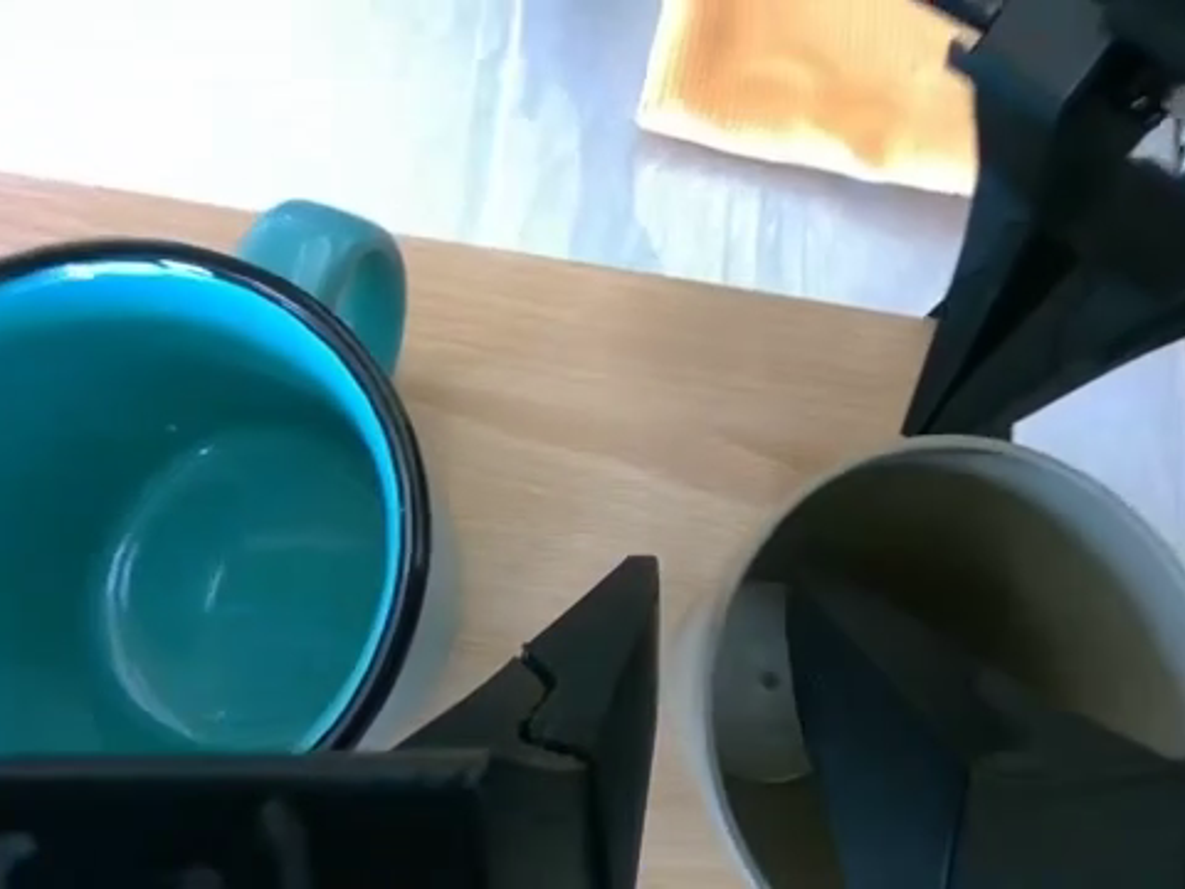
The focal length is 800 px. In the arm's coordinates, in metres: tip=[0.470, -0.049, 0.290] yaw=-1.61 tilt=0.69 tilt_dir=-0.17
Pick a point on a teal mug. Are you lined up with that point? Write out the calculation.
Teal mug: pixel (129, 534)
Going straight down, the gripper lands at: (608, 691)
Error right in the picture ≈ -0.134 m
Error up in the picture ≈ 0.029 m
Picture right, in the arm's axes = (cos(yaw), sin(yaw)) = (cos(-1.61), sin(-1.61)) = (-0.039, -0.999)
Picture up, in the arm's axes = (-sin(yaw), cos(yaw)) = (0.999, -0.039)
Move = error right × picture right + error up × picture up = -0.134 × (-0.039, -0.999) + 0.029 × (0.999, -0.039) = (0.034, 0.133) m
Target = tip + move = (0.470, -0.049) + (0.034, 0.133) = (0.504, 0.084) m
Length of the move = √(0.034² + 0.133²) = 0.137 m
Lined up (within 0.02 m)? 0.137 ≥ 0.02, so no
